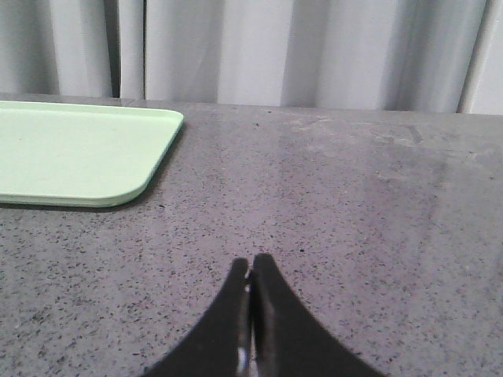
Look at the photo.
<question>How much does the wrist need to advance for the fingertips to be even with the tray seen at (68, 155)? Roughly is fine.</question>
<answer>29 cm</answer>
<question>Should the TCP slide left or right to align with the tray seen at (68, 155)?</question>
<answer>left</answer>
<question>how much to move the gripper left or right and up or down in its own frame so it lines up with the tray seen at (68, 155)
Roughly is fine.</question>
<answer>left: 19 cm, down: 5 cm</answer>
